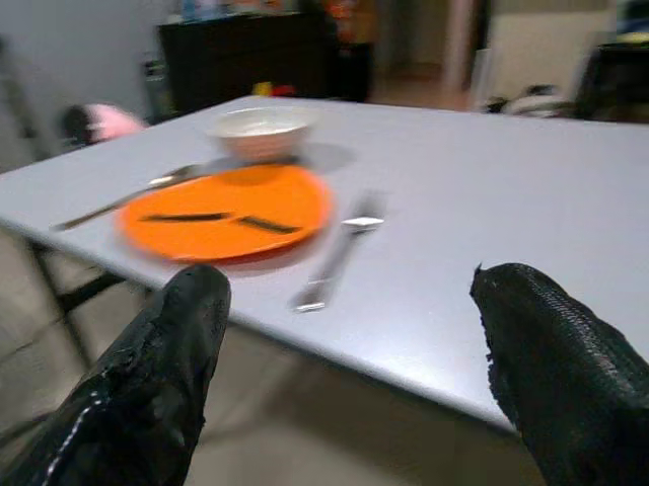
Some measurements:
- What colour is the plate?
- Bright orange with dark marks
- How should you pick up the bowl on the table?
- Grip it gently by the rim and keep it level in case there is something inside.
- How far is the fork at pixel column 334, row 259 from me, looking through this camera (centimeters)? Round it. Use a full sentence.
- Relative to the camera, the fork at pixel column 334, row 259 sits at a depth of 34cm.
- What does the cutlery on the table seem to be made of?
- It seems to be made of shiny metal.
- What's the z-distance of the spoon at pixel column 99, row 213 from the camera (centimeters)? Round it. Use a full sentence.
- From where the picture was taken, the spoon at pixel column 99, row 213 is about 44cm away.
